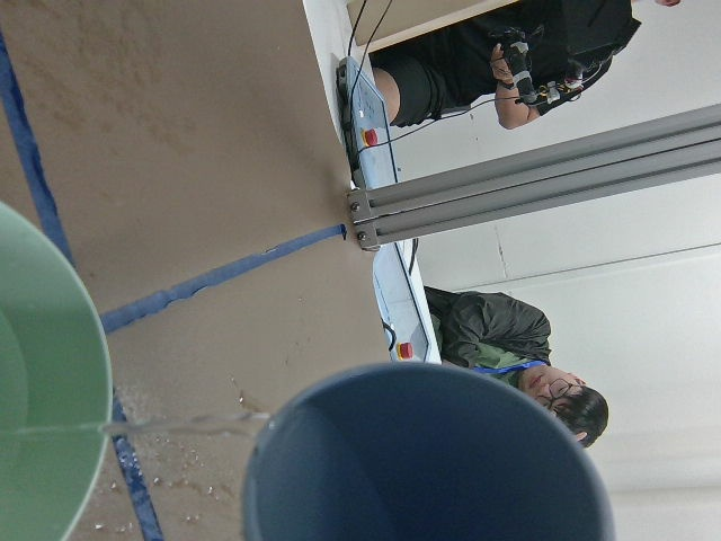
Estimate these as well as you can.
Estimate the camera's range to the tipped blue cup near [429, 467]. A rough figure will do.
17 cm, roughly.
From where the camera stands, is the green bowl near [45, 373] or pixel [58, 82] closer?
Going with the green bowl near [45, 373].
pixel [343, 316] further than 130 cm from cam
no
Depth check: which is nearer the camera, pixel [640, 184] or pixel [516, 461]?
The nearer one is pixel [516, 461].
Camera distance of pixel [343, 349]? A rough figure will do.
Depth: 50 cm.
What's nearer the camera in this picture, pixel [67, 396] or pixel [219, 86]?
Pixel [67, 396].
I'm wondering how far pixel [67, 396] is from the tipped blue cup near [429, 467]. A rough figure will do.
Around 13 cm.
